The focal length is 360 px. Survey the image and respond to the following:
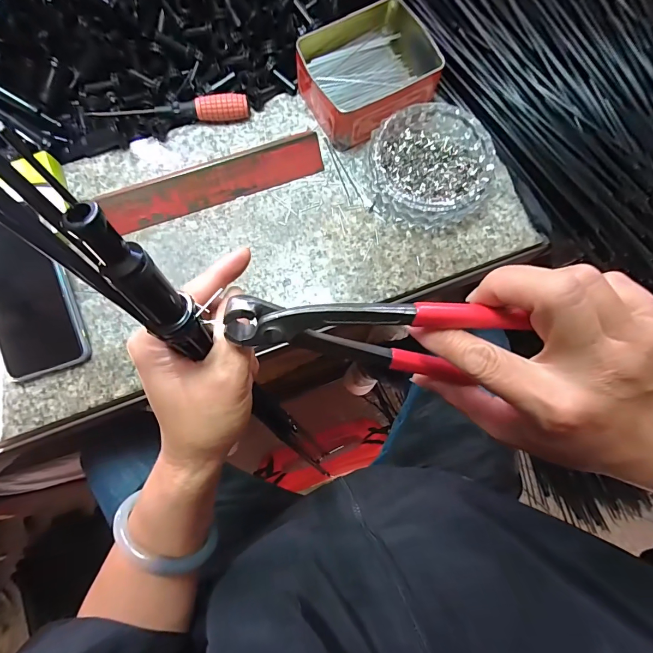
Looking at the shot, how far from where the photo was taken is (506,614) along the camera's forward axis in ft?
0.674

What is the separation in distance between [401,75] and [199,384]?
15.26 inches

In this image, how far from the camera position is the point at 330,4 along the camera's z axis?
0.439m

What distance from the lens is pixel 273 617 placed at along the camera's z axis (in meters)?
0.215

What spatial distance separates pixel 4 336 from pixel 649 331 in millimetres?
463

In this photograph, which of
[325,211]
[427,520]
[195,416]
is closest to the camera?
[195,416]

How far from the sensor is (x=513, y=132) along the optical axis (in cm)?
39.4

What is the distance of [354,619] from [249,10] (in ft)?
1.822

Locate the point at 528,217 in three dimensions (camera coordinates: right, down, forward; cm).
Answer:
(20.4, -10.8, 39.2)

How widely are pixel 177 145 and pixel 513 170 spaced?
1.162 ft

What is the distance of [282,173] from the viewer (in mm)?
389

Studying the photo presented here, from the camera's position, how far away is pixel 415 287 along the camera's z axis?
36.9cm

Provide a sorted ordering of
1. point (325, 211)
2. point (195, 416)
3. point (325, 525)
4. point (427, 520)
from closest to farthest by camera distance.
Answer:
1. point (195, 416)
2. point (427, 520)
3. point (325, 525)
4. point (325, 211)

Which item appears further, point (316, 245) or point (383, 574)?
point (316, 245)

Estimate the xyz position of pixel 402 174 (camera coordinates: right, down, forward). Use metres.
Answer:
(0.075, -0.150, 0.385)

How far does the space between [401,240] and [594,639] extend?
32.3 centimetres

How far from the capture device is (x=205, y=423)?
0.188 metres

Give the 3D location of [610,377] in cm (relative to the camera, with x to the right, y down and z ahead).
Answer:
(11.9, 2.2, 16.0)

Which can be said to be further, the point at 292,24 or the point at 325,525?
the point at 292,24

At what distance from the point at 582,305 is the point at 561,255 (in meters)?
0.292

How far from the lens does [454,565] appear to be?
0.817ft

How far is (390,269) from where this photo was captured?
1.220ft
